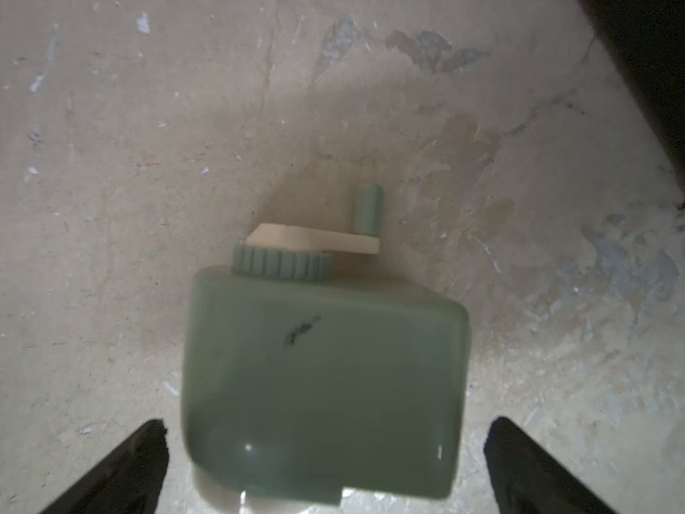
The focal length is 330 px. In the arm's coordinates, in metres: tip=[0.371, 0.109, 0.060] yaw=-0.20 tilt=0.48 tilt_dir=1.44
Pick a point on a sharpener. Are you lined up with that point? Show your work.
Sharpener: at (324, 364)
Going straight down, the gripper lands at: (326, 438)
Offset right in the image ≈ 0.000 m
Offset up in the image ≈ 0.024 m
Image right, in the arm's axes = (cos(yaw), sin(yaw)) = (cos(-0.20), sin(-0.20)) = (0.980, -0.199)
Image up, in the arm's axes = (-sin(yaw), cos(yaw)) = (0.199, 0.980)
Move = offset right * image right + offset up * image up = 0.000 * (0.980, -0.199) + 0.024 * (0.199, 0.980) = (0.005, 0.024) m
Target = tip + move = (0.371, 0.109) + (0.005, 0.024) = (0.376, 0.133) m
Length of the move = sqrt(0.005^2 + 0.024^2) = 0.025 m
Lined up (within 0.02 m)? 0.025 >= 0.02, so no
